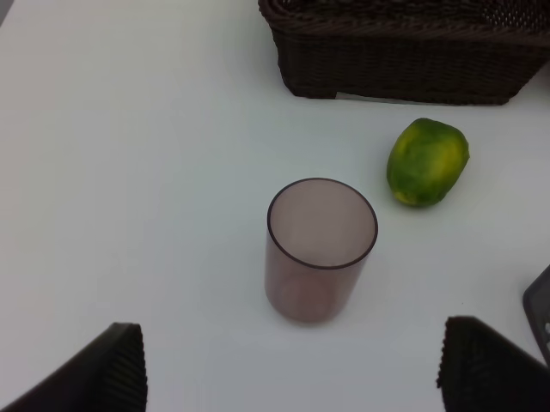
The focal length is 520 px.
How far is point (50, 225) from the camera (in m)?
0.426
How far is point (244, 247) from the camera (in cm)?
42.9
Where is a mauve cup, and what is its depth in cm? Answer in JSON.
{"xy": [320, 249], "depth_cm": 38.6}
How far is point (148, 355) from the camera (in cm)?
11.2
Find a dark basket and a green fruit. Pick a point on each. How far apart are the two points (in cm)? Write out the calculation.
Dark basket: pixel (404, 60), depth: about 48.8 cm
Green fruit: pixel (427, 162), depth: about 42.8 cm
Difference across the image: about 10.1 cm
Depth difference = 48.8 - 42.8 = 6.0 cm
Total distance = sqrt(difference across the image^2 + depth difference^2) = sqrt(10.1^2 + 6.0^2) = 11.7 cm
